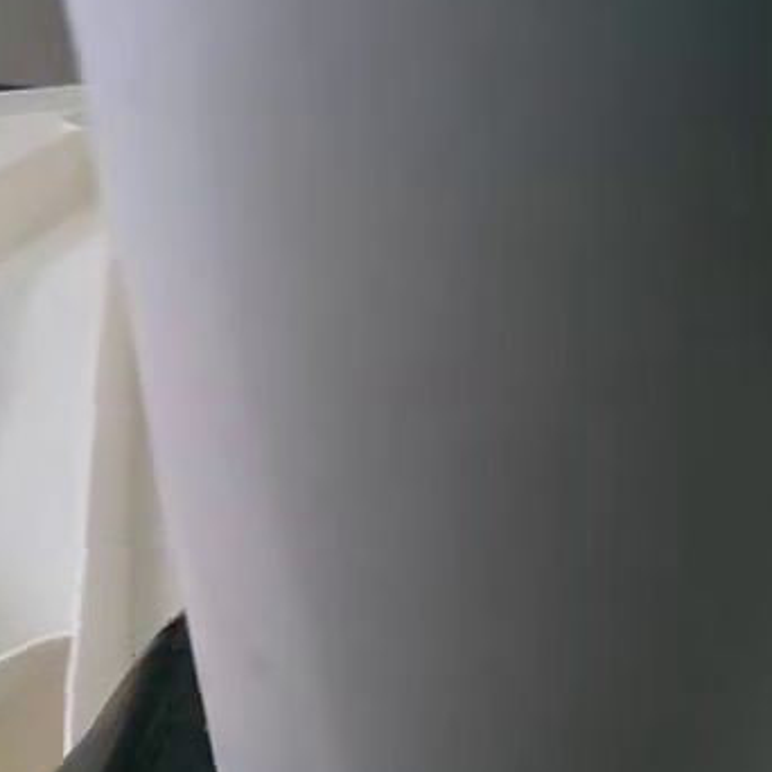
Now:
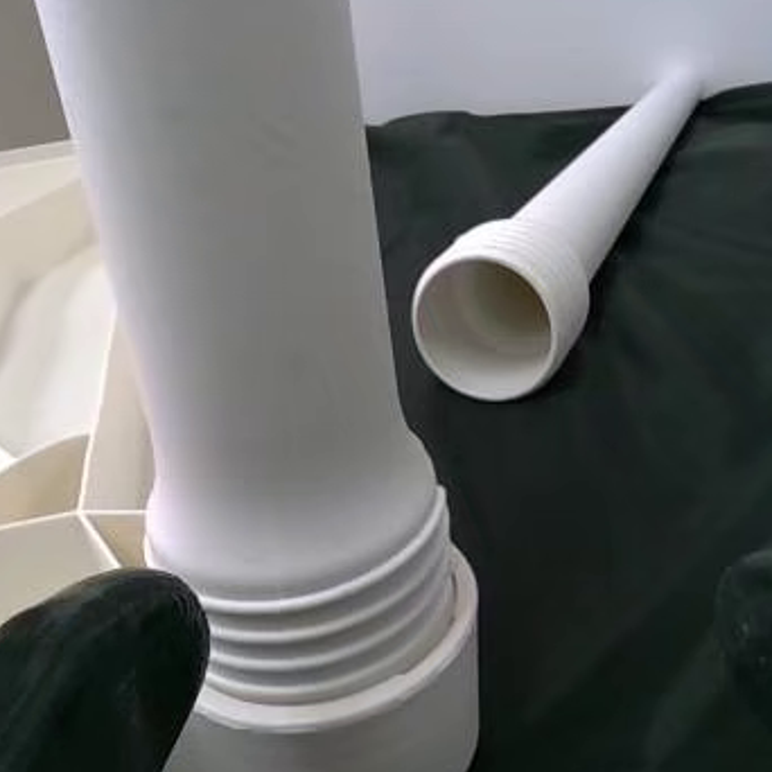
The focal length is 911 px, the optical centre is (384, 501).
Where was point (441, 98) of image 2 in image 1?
hidden
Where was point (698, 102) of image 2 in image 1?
out of view
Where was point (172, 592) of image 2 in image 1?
on the gripper
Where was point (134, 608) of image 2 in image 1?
on the gripper
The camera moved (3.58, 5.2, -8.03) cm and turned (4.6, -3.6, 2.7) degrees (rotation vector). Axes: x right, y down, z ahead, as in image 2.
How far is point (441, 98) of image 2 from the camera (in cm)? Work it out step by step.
Same point in image 1: hidden, so can't triangulate
Depth: about 55.0 cm
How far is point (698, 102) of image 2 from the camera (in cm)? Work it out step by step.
Same point in image 1: out of view, so can't triangulate
Depth: about 50.7 cm
